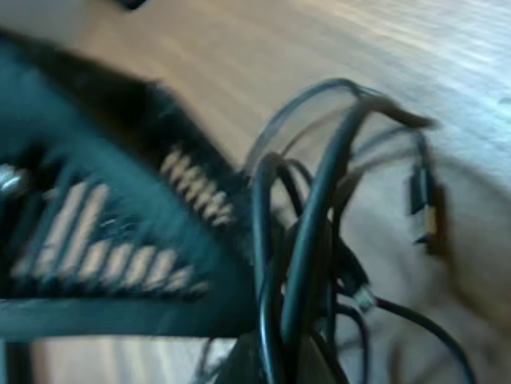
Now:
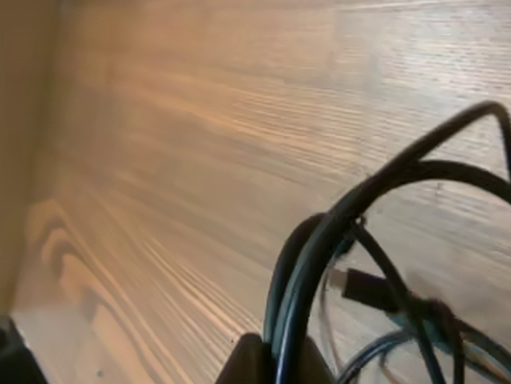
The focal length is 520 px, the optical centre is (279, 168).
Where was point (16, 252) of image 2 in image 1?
hidden
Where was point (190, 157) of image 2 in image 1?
[257, 35]
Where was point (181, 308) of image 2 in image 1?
hidden
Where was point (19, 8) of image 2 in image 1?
out of view
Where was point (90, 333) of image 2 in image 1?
hidden
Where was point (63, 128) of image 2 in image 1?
out of view
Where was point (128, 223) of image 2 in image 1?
hidden
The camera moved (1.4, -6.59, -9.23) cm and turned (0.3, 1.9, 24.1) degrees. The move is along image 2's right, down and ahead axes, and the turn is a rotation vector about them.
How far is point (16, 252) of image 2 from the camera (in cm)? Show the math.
Match in image 1: hidden, so can't triangulate
Estimated depth ≈ 85.7 cm
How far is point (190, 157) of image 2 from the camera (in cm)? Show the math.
Match in image 1: (257, 35)
Lens distortion: small
With the camera's turn undone = (257, 35) rotated by (-0.3, -1.9, -24.1) degrees = (188, 62)
Parallax in y = 62 − 157 = -95 px
Pixels from centre = 62 − 168 = -106 px
Depth = (focal length × move down − pixels from centre × move ahead) / parallax = (520 × (-6.59) − (-106) × (-9.23)) / (-95) = (-3426.8 − 978.38) / (-95) = -4405.18 / (-95) = 46.4 cm
